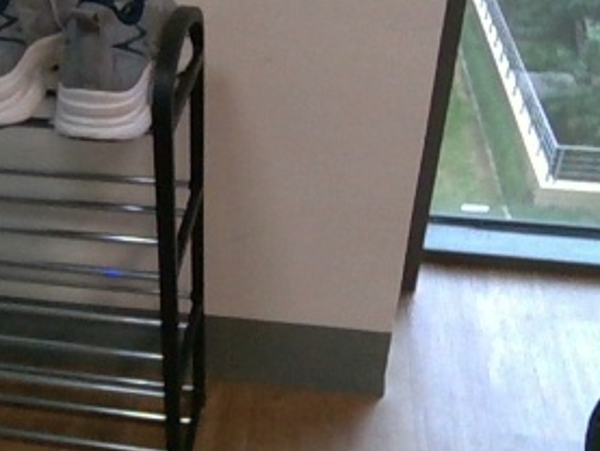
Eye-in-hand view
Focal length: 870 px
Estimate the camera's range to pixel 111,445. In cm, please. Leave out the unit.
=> 105.6
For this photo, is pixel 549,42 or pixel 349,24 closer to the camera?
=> pixel 349,24
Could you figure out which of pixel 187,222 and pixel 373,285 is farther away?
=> pixel 373,285
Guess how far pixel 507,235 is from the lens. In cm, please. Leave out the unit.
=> 145.0
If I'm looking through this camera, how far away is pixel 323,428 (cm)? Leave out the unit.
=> 113.2
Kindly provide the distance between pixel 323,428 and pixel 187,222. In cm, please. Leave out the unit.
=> 38.3
